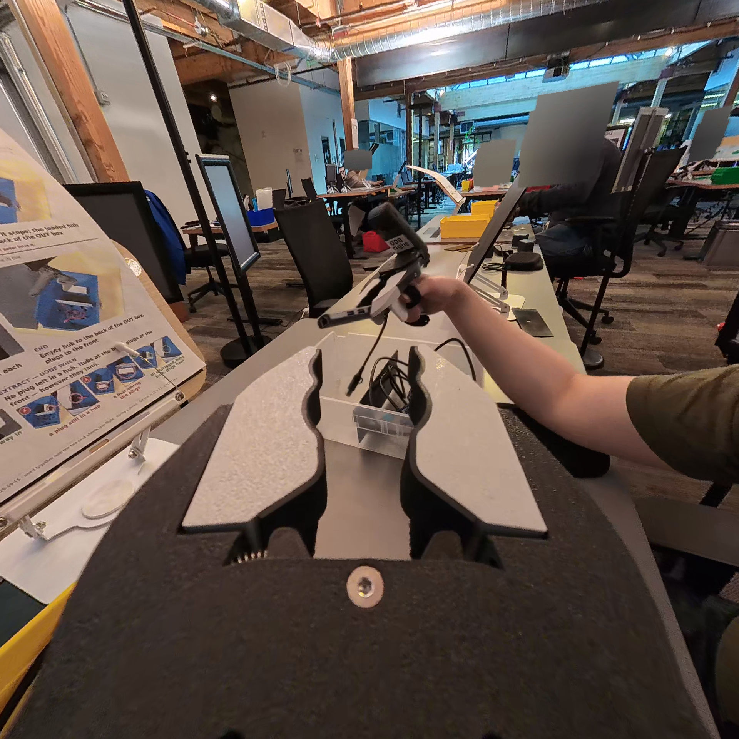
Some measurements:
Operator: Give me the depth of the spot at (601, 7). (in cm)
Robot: 401.3 centimetres
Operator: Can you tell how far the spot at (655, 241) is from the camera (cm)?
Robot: 378.6 centimetres
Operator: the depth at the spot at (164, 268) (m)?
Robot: 0.876 metres
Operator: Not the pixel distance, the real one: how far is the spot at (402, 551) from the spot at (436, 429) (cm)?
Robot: 33.9 centimetres
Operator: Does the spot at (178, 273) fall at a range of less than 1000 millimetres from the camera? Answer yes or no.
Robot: No
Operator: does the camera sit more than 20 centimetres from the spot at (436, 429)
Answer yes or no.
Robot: No
